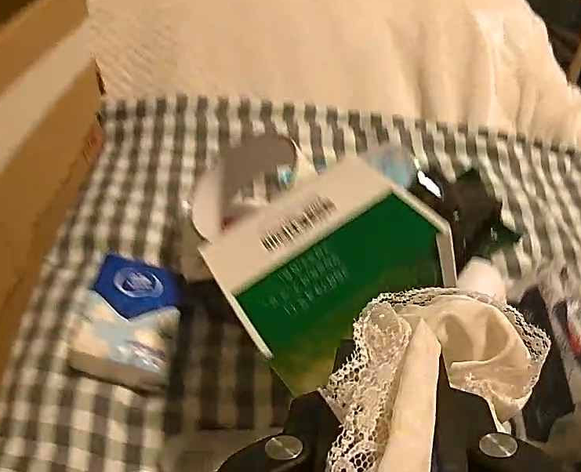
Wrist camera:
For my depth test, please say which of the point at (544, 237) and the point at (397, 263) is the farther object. point at (544, 237)
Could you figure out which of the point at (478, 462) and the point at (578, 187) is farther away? point at (578, 187)
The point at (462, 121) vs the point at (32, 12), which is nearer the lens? point at (32, 12)
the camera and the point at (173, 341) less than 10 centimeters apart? no
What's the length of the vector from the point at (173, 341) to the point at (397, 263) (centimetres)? 12.8
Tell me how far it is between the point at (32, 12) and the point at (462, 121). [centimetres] 36.5
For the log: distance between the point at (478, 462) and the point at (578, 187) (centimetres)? 36.4
